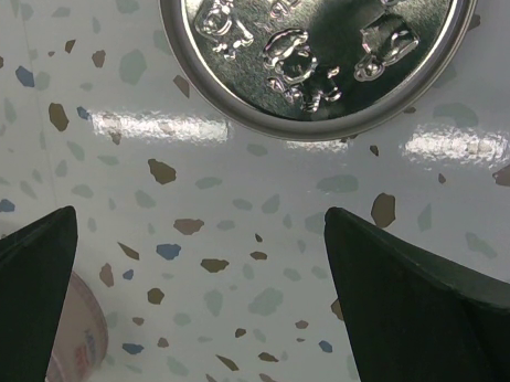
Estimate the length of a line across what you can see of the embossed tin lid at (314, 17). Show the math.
True size ≈ 14.0 cm
Edge pixels: (162, 17), (470, 17)
Apparent size = 470 − 162 = 308 px
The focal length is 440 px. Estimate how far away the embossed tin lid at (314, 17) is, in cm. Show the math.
Depth = focal length × true size ÷ apparent size = 440 × 14.0 ÷ 308 = 20.0 cm
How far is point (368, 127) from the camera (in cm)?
20.9
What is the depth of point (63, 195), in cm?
30.3
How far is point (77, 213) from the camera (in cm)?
30.4
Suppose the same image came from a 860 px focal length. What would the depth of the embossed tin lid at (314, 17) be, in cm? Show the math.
Depth = focal length × true size ÷ apparent size = 860 × 14.0 ÷ 308 = 39.1 cm
